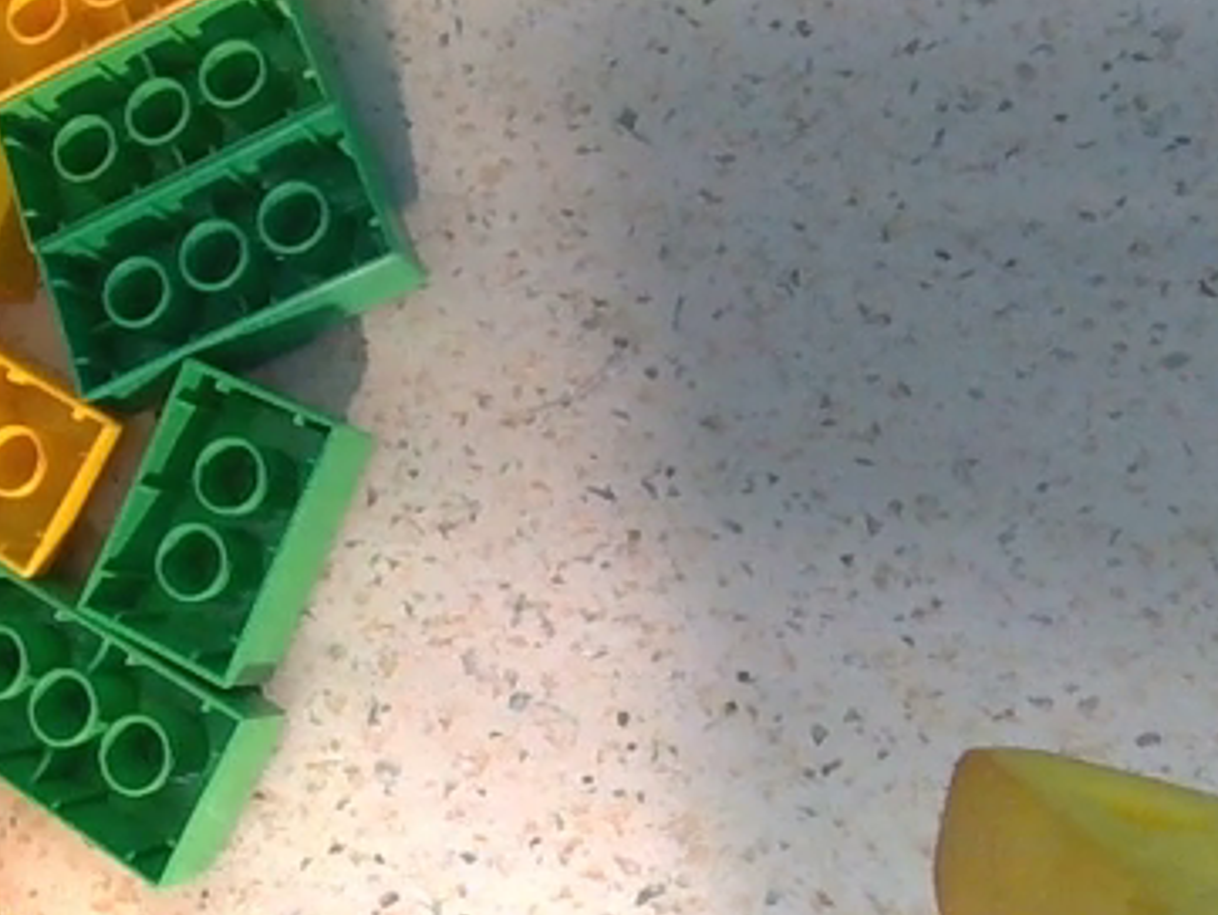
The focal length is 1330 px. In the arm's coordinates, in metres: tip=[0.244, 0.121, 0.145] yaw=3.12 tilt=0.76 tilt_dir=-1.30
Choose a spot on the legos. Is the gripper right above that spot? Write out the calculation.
Legos: pixel (59, 403)
Going straight down, the gripper lands at: (651, 736)
Gap right in the picture ≈ -0.102 m
Gap up in the picture ≈ 0.060 m
Picture right, in the arm's axes = (cos(yaw), sin(yaw)) = (cos(3.12), sin(3.12)) = (-1.000, 0.022)
Picture up, in the arm's axes = (-sin(yaw), cos(yaw)) = (-0.022, -1.000)
Move = gap right × picture right + gap up × picture up = -0.102 × (-1.000, 0.022) + 0.060 × (-0.022, -1.000) = (0.101, -0.062) m
New position = tip + move = (0.244, 0.121) + (0.101, -0.062) = (0.345, 0.059) m
Length of the move = √(0.101² + (-0.062)²) = 0.119 m
Lined up (within 0.02 m)? 0.119 ≥ 0.02, so no
